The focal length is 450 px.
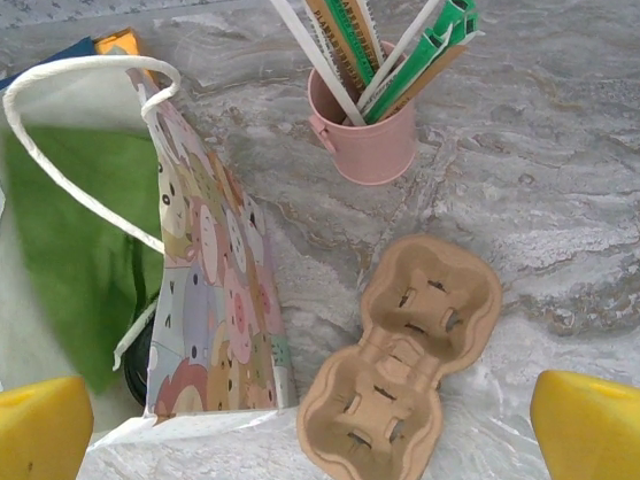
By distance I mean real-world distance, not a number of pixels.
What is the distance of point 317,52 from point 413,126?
0.11 metres

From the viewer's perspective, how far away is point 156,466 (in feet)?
1.42

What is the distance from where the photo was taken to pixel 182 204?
0.755 ft

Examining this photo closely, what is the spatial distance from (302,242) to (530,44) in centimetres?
33.3

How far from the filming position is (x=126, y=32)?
0.56 m

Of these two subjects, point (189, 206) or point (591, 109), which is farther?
point (591, 109)

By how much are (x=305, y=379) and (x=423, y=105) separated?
1.040 feet

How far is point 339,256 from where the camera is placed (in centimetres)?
46.1

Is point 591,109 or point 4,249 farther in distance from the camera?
point 591,109

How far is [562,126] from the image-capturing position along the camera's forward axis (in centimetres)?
45.4

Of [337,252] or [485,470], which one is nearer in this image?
[485,470]

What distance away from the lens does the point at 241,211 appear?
0.40m

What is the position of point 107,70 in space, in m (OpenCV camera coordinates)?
(-0.128, -0.102, 0.262)

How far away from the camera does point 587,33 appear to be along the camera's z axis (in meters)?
0.48

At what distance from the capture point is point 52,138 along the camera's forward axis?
0.995 feet

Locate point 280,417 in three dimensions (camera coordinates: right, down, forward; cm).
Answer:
(-3.7, 16.7, 42.4)

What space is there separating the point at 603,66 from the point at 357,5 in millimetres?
284

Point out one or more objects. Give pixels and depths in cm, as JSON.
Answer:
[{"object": "cardboard cup carrier", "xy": [403, 370], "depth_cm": 36.5}, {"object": "white paper bag", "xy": [220, 295], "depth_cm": 26.4}, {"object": "takeout coffee", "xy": [136, 362], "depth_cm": 33.6}]
